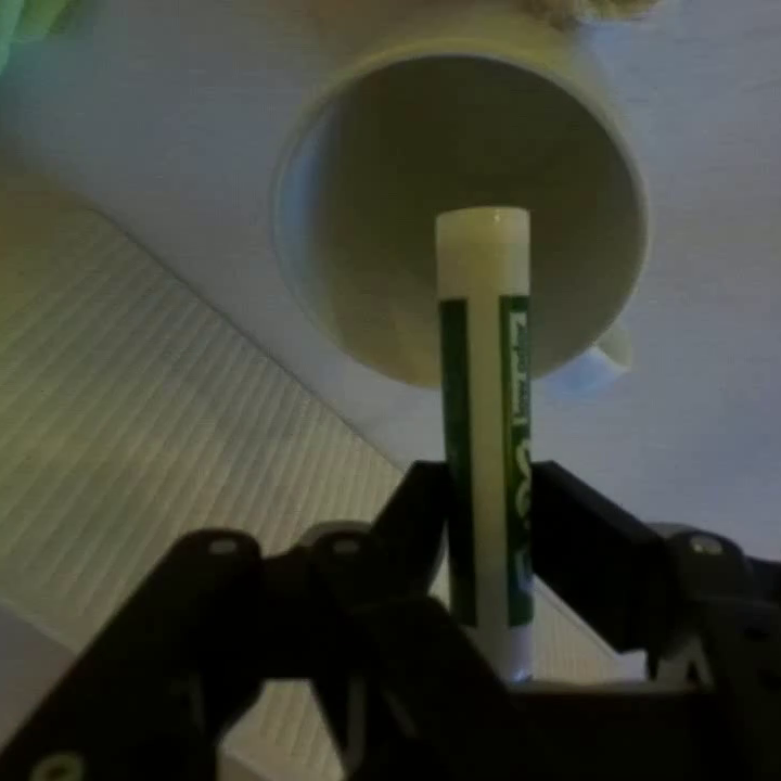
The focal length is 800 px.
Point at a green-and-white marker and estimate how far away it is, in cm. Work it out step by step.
Position in the image: (483, 234)
Opposite edges: (446, 444), (528, 443)
Size in the image = √((528 − 446)² + (444 − 443)²) = 82 px
True size ≈ 1.5 cm
Depth = focal length × true size ÷ size in the image = 800 × 1.5 ÷ 82 = 14.6 cm
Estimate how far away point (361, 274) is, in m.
0.204
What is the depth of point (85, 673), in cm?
9.6
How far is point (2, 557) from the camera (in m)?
0.189
